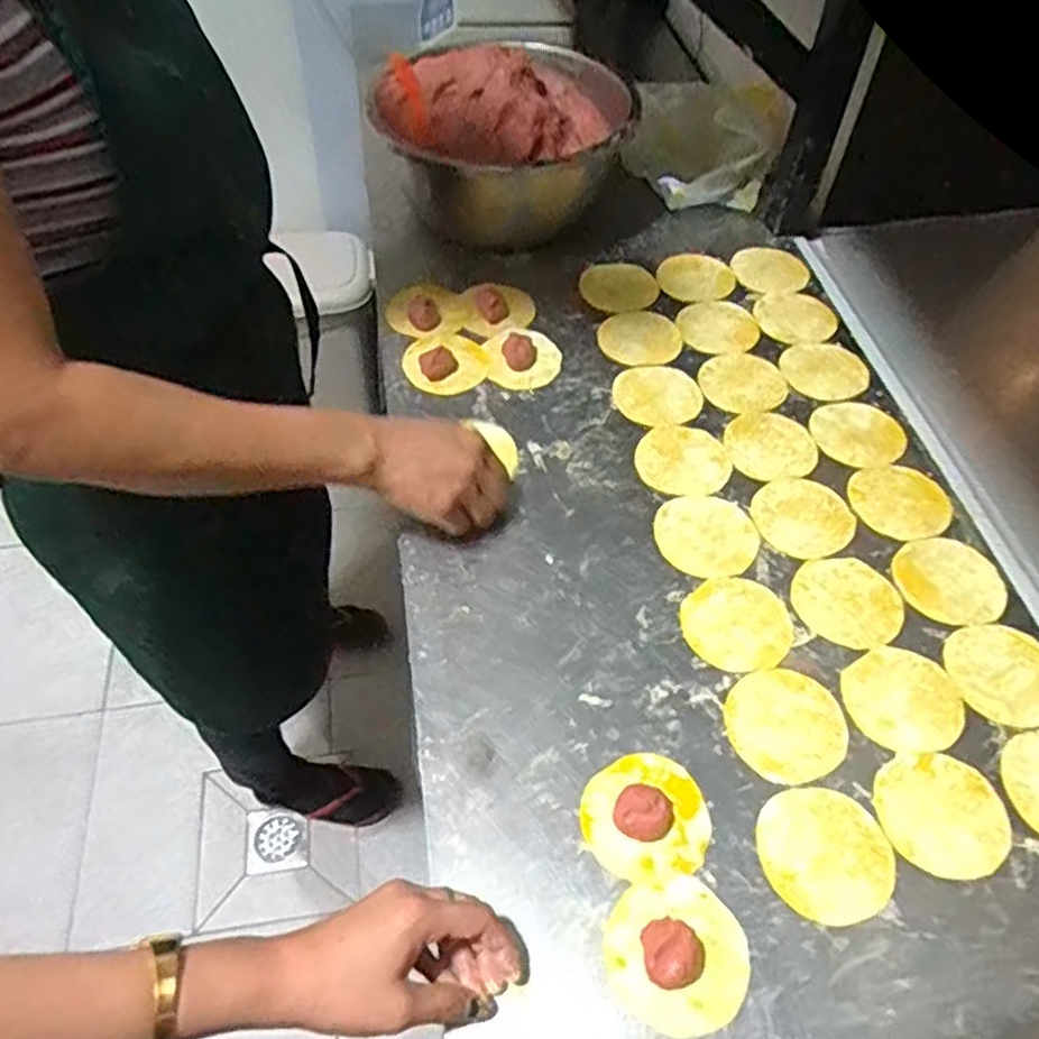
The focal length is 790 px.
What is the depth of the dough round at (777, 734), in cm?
56.8
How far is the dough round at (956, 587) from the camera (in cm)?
64.4
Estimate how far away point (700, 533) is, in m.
0.663
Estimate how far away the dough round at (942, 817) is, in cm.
53.0
